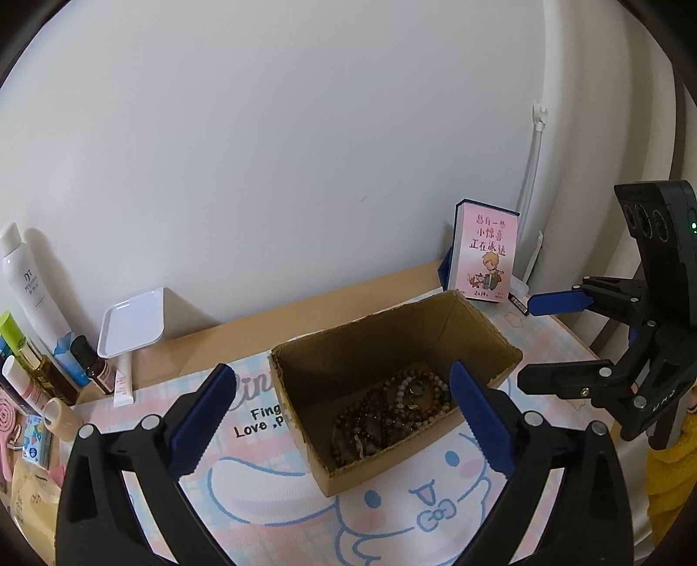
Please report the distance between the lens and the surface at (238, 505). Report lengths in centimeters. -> 17.0 cm from the camera.
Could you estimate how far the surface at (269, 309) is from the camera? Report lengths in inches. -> Maybe 15.1 in.
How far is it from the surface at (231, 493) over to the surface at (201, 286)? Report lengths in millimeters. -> That's roughly 255 mm.
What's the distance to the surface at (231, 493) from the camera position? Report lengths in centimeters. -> About 17.8 cm.
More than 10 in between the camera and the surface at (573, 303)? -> No
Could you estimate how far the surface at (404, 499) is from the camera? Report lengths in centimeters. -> That's 18.7 cm.
